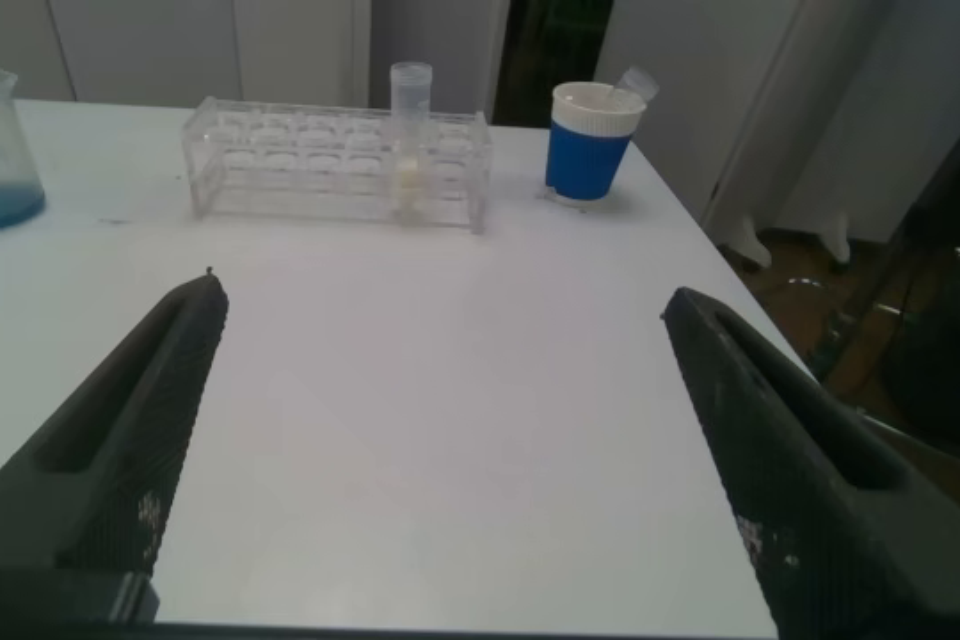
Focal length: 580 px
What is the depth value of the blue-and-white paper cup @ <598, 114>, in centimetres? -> I'd say 46.2 centimetres.
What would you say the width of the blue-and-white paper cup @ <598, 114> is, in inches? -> About 2.6 inches.
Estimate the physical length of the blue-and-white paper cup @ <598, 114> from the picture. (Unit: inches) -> Around 4.0 inches, longest side.
